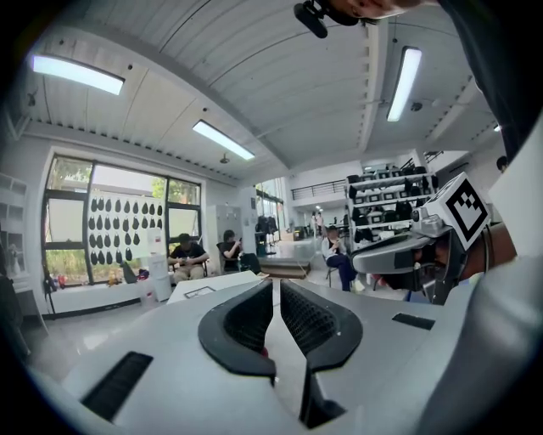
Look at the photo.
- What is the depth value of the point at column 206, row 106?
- 52.2 in
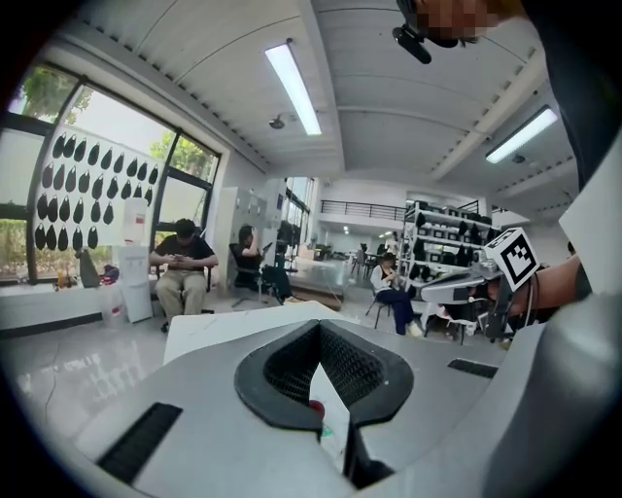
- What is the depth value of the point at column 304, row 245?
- 198.3 in
